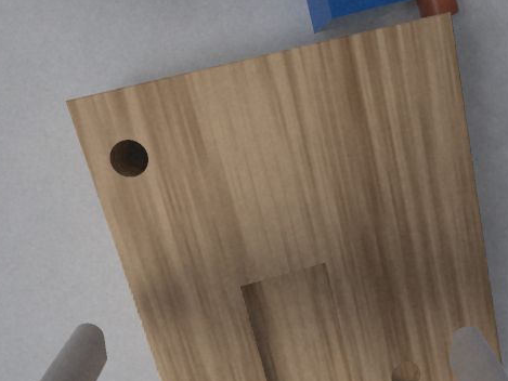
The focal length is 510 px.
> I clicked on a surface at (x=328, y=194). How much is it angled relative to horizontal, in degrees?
~0°.
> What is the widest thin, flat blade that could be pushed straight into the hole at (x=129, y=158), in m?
~0.012 m.
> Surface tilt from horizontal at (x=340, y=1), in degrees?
~0°.
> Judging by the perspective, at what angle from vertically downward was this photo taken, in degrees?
~9°.
